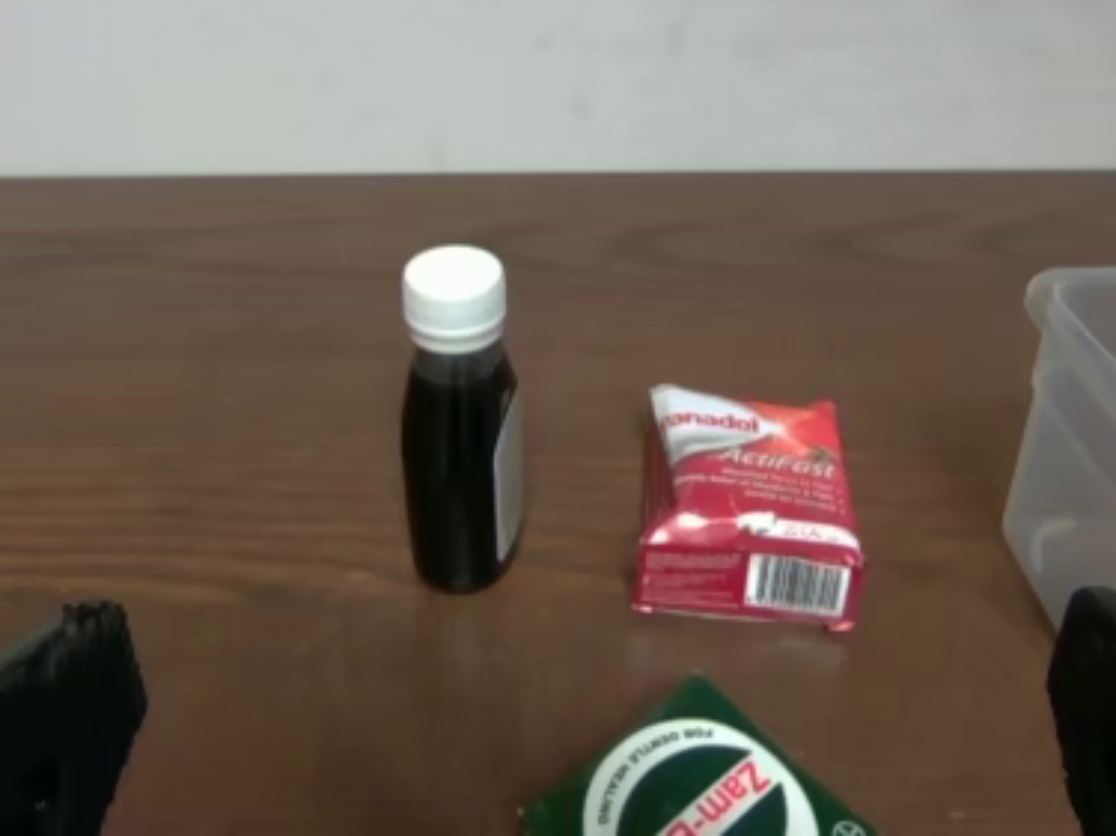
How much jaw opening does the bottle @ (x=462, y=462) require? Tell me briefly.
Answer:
A grasp on the bottle @ (x=462, y=462) requires a jaw opening of about 0.036m.
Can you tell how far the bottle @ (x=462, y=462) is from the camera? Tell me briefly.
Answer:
Along the camera's viewing axis, the bottle @ (x=462, y=462) is 0.293m out.
